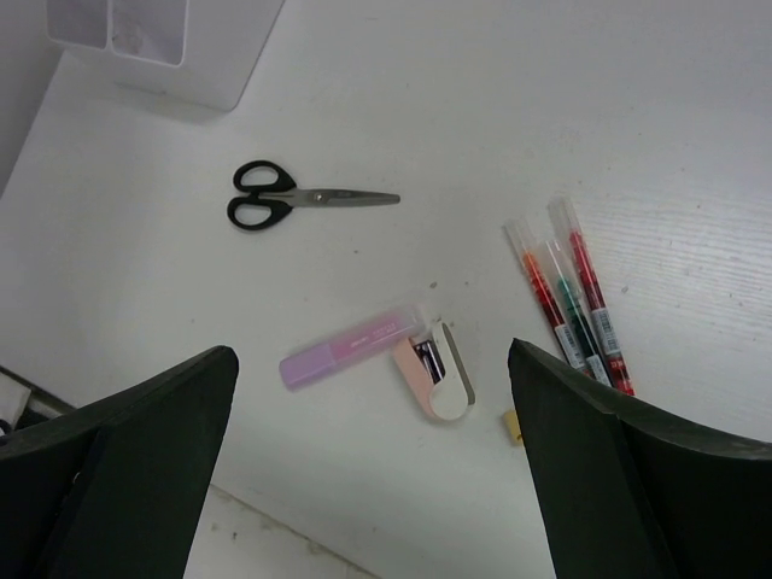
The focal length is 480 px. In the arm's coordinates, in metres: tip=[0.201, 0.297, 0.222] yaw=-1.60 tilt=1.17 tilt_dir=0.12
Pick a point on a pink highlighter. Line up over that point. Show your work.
Pink highlighter: at (368, 338)
Spot straight below the gripper: (477, 391)
Offset right in the image ~ -0.077 m
Offset up in the image ~ 0.041 m
Image right, in the arm's axes = (cos(yaw), sin(yaw)) = (cos(-1.60), sin(-1.60)) = (-0.029, -1.000)
Image up, in the arm's axes = (-sin(yaw), cos(yaw)) = (1.000, -0.029)
Move = offset right * image right + offset up * image up = -0.077 * (-0.029, -1.000) + 0.041 * (1.000, -0.029) = (0.043, 0.076) m
New position = tip + move = (0.201, 0.297) + (0.043, 0.076) = (0.244, 0.373) m
Distance to move = sqrt(0.043**2 + 0.076**2) = 0.087 m
Lined up before the move (within 0.02 m)? 0.087 >= 0.02, so no
